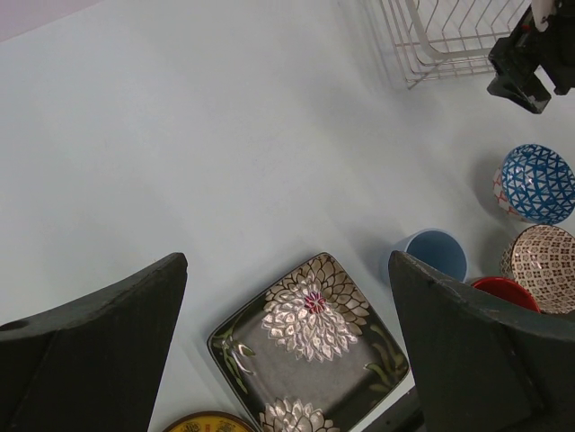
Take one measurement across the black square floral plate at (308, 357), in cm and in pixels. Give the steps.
Actual size ≈ 19.4 cm
Edge pixels: (244, 405), (374, 312)
Size in pixels = √((374 − 244)² + (405 − 312)²) = 160 px
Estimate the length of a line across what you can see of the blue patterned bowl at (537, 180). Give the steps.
Actual size ≈ 11.0 cm
Edge pixels: (537, 145), (537, 222)
Size in pixels = 222 − 145 = 77 px
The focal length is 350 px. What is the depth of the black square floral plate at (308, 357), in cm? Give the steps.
Distance from the camera = focal length × actual size / size in pixels = 350 × 19.4 / 160 = 42.4 cm
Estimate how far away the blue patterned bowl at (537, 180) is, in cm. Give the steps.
Distance from the camera = focal length × actual size / size in pixels = 350 × 11.0 / 77 = 50.0 cm
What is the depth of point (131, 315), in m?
0.10
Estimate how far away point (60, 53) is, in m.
0.48
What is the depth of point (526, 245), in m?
0.46
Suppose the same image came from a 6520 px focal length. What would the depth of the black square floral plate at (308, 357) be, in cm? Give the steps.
Distance from the camera = focal length × actual size / size in pixels = 6520 × 19.4 / 160 = 790.5 cm
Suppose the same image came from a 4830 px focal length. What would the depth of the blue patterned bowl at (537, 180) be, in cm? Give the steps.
Distance from the camera = focal length × actual size / size in pixels = 4830 × 11.0 / 77 = 690.0 cm
